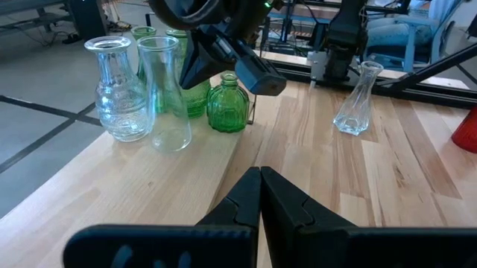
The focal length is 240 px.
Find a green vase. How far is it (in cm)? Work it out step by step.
Position in the image: (227, 101)
Opposite edges: (208, 102), (249, 102)
Size in the image = 249 - 208 = 41 px
Physical size ~ 6.3 cm
Depth = focal length * physical size / size in the image = 240 * 6.3 / 41 = 36.9 cm
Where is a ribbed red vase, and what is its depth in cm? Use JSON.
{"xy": [464, 137], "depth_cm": 44.6}
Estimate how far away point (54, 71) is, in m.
2.528
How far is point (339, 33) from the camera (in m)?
0.527
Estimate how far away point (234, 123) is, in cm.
37.1
